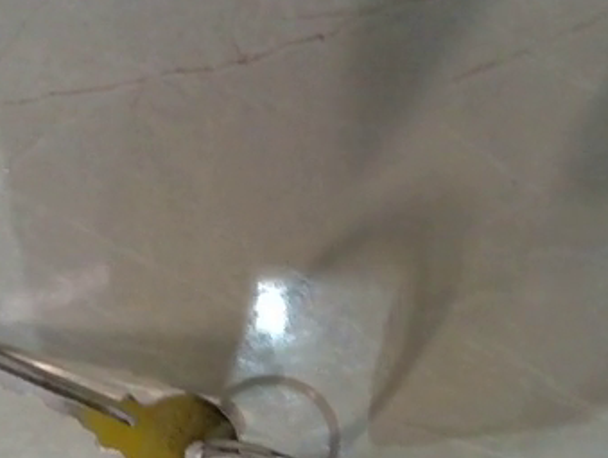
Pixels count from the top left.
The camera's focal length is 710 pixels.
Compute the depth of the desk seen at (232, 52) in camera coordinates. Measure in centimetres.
roughly 7.8 centimetres
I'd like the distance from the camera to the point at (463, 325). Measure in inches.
roughly 3.7 inches
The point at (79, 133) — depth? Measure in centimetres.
roughly 8.3 centimetres
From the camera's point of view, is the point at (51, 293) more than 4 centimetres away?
yes
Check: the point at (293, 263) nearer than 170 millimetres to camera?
yes
